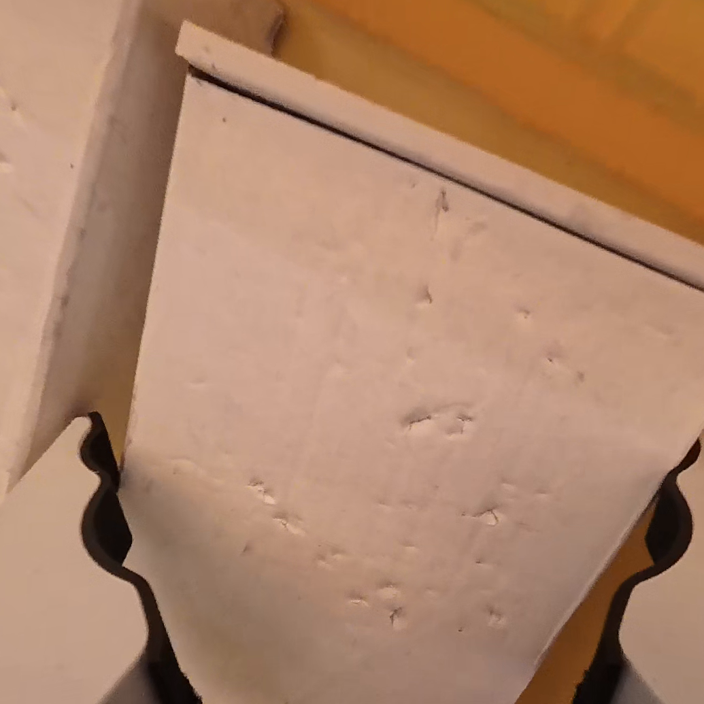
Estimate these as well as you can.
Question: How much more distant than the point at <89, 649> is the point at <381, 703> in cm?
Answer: 6.0

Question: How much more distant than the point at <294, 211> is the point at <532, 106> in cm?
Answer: 2.4

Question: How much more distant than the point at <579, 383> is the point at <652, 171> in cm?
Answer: 2.2

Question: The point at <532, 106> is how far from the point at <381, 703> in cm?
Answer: 14.5

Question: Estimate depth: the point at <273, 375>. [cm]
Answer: 10.9

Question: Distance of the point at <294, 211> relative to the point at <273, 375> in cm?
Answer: 3.0

